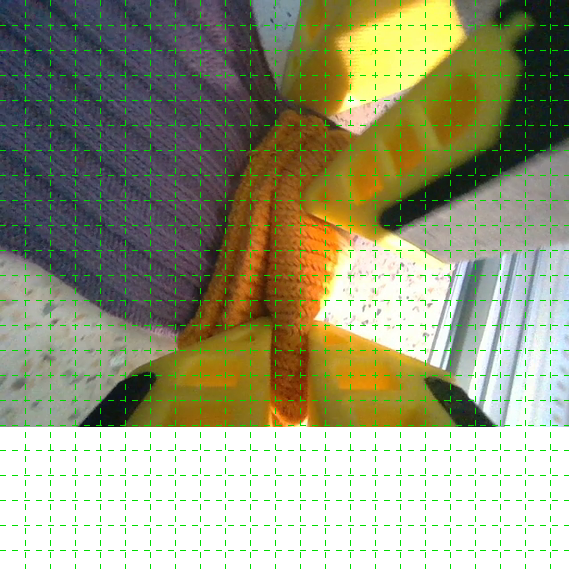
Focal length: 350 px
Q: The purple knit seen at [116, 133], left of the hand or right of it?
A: left
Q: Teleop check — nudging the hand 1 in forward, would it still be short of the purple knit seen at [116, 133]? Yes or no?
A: no
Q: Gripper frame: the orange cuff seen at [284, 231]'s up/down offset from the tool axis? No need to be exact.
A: 1 in up
